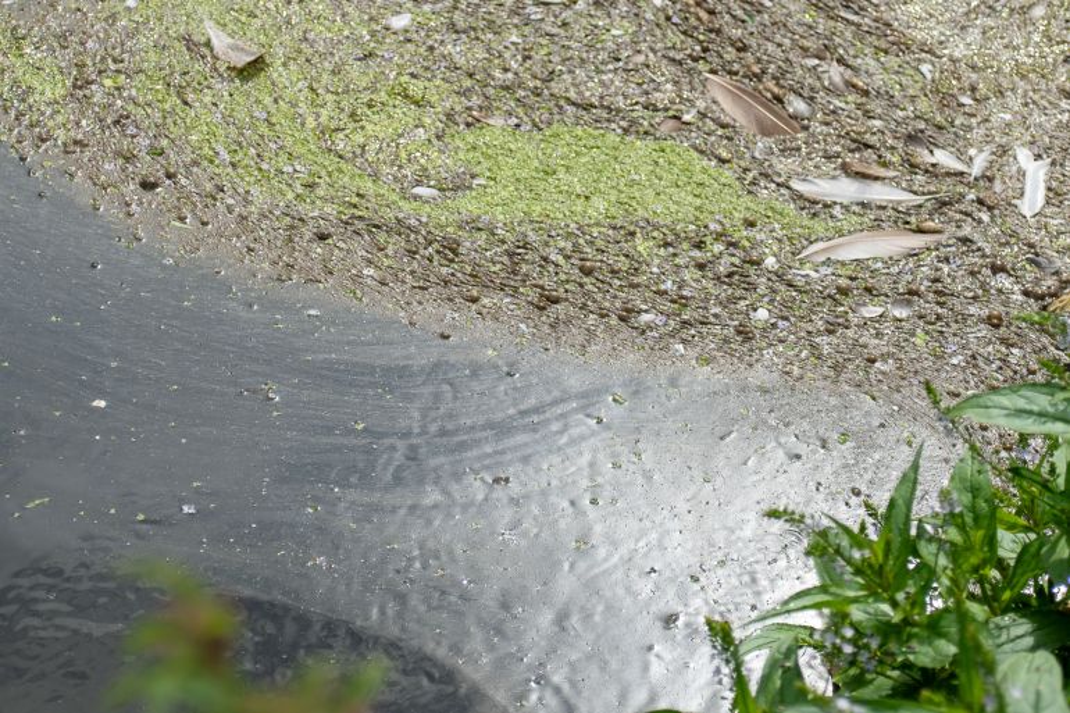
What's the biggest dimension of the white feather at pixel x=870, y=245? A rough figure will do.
4 in
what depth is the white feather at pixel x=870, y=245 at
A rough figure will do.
51 in
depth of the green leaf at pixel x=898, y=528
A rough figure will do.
32 in
